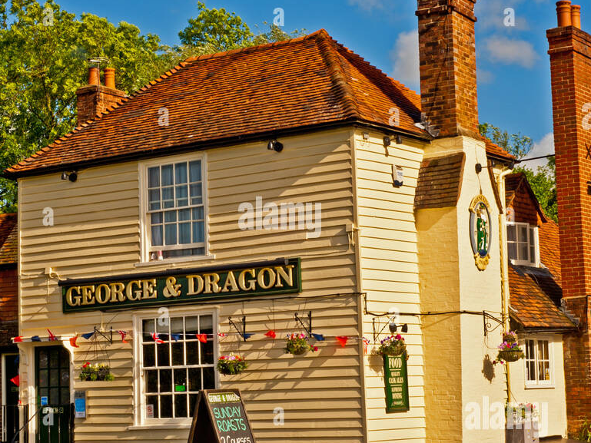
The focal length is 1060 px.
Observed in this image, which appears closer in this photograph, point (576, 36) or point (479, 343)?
point (479, 343)

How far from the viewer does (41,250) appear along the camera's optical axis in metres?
20.4

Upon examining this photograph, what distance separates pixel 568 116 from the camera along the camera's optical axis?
933 inches

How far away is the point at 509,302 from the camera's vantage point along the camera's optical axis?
20.7 m

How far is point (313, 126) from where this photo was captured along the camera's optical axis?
17547 mm

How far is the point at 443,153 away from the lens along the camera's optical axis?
19.0m

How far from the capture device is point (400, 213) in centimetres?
1829

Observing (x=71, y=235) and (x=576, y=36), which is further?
(x=576, y=36)

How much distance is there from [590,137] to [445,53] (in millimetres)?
6453

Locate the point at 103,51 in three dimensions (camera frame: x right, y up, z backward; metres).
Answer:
(-7.57, 6.72, -41.80)

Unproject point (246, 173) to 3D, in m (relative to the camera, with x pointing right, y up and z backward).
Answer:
(-0.85, 0.82, -18.32)

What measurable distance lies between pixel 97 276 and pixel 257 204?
3.61 meters

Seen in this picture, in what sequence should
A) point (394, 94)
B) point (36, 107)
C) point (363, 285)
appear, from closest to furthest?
point (363, 285)
point (394, 94)
point (36, 107)

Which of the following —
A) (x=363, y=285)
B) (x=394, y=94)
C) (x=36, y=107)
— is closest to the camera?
(x=363, y=285)

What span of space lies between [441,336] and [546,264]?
8.24m

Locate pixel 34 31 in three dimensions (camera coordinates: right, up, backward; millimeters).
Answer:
(-10339, 7559, -42101)

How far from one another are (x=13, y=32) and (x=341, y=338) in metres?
28.8

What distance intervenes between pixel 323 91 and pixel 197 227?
3282 millimetres

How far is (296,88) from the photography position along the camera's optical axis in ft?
63.1

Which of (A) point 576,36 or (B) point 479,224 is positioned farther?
(A) point 576,36

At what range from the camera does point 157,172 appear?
19.3 metres

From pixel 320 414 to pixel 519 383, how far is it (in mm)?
5415

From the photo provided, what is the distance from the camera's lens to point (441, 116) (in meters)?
19.1
